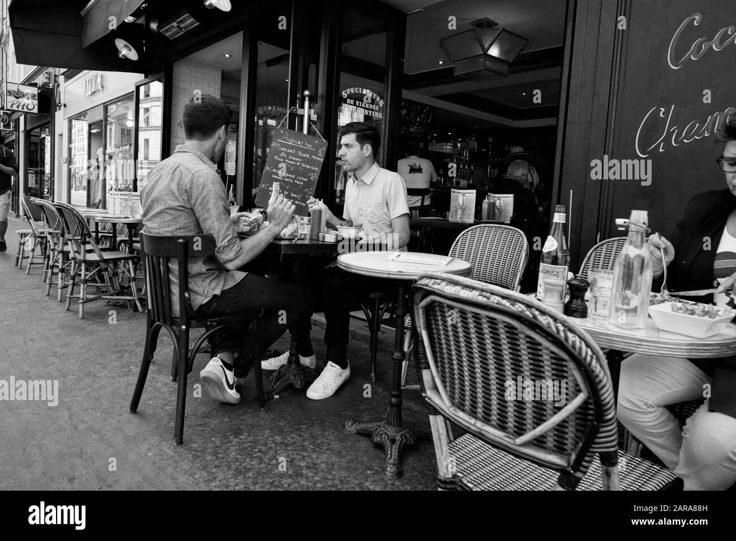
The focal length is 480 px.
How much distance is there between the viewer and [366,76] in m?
4.64

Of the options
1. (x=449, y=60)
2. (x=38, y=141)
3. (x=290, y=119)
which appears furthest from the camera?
(x=38, y=141)

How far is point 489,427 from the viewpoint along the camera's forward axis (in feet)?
3.73

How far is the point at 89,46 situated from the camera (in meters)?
6.30

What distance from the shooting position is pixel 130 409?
260 centimetres

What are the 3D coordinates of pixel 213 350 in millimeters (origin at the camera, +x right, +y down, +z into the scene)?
(-886, 458, 2766)

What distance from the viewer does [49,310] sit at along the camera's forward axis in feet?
15.5

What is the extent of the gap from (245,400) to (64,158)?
519 inches

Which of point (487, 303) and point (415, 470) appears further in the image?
point (415, 470)

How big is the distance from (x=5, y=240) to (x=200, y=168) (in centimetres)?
1040

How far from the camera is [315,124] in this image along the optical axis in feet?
15.1

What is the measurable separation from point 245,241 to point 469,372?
5.22ft

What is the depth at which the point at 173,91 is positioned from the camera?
666cm

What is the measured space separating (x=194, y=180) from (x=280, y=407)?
1.32 metres

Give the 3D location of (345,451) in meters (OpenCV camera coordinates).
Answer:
(-0.11, 0.86, 2.29)

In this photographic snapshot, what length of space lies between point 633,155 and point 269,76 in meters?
3.77

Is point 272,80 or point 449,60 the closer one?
point 272,80

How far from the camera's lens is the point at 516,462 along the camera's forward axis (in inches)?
52.6

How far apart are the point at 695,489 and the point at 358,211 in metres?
2.52

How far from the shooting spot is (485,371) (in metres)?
1.09

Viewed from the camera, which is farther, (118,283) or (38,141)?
(38,141)

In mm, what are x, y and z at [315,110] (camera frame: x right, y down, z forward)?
(-502, -1522, 4582)

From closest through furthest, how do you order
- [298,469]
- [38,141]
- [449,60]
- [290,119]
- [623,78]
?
1. [298,469]
2. [623,78]
3. [290,119]
4. [449,60]
5. [38,141]
